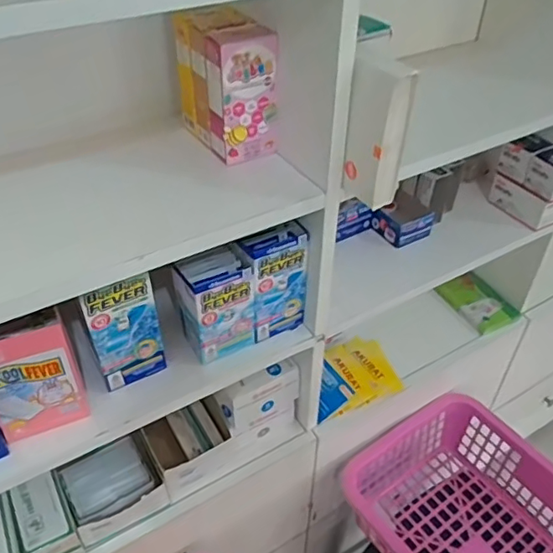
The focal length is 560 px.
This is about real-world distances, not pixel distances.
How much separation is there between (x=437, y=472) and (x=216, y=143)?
77.9cm

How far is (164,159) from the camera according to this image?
660 mm

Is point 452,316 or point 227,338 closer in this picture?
point 227,338

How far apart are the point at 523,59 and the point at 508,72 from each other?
4.0cm

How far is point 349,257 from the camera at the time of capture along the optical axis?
114.2 cm

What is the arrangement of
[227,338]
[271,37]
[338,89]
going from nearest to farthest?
[338,89]
[271,37]
[227,338]

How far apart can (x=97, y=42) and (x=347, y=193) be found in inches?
12.43

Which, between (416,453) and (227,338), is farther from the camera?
(416,453)

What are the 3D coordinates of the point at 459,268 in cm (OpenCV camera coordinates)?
(33.5, -1.5, 103.0)

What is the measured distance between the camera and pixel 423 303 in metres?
1.108

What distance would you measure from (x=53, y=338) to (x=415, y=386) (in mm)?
809

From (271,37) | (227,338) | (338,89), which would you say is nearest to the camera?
(338,89)

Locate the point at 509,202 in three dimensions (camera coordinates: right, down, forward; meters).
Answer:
(0.382, -0.121, 0.920)

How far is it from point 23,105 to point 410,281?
0.753m

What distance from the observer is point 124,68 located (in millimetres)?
643

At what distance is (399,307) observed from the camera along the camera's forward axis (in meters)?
1.138

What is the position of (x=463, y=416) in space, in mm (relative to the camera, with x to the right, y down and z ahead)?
(341, 254, 1025)

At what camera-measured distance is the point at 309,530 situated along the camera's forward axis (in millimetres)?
1058

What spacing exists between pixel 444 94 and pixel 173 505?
2.803ft

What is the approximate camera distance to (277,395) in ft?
2.696

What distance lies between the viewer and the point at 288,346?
0.743 metres

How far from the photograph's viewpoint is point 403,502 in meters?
1.022

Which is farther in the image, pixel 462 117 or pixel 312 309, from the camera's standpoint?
pixel 462 117
